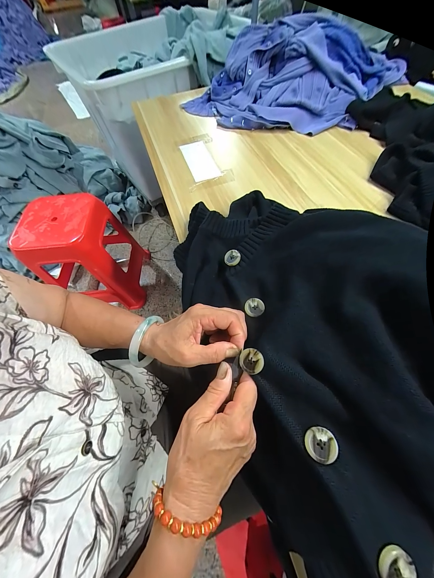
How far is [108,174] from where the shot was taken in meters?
1.472

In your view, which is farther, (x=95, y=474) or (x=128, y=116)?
(x=128, y=116)

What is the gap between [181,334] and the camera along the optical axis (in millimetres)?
228

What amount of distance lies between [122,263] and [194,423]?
1.309 meters

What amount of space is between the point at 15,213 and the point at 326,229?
65.11 inches

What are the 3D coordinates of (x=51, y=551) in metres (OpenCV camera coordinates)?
(-0.127, 0.202, 0.155)

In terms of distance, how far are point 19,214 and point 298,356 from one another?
1666 millimetres

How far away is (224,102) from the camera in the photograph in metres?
0.739

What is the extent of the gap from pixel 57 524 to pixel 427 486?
0.296 metres

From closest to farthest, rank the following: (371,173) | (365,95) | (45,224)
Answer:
(371,173) < (365,95) < (45,224)

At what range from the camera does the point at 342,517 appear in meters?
0.159

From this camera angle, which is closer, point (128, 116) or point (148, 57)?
point (128, 116)

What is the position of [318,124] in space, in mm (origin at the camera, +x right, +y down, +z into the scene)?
(329, -537, 657)

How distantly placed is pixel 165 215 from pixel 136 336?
4.534ft

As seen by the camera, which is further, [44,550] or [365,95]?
[365,95]

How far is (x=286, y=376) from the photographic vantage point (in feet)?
0.661

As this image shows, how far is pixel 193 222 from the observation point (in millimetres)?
417

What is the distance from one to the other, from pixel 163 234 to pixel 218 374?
134.3 cm

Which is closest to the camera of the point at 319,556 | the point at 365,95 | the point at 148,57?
the point at 319,556

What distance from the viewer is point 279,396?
0.659 feet

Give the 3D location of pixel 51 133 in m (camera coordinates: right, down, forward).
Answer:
(-1.027, -0.963, 1.253)

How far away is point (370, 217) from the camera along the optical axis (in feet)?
0.826

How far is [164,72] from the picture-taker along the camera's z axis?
915 mm
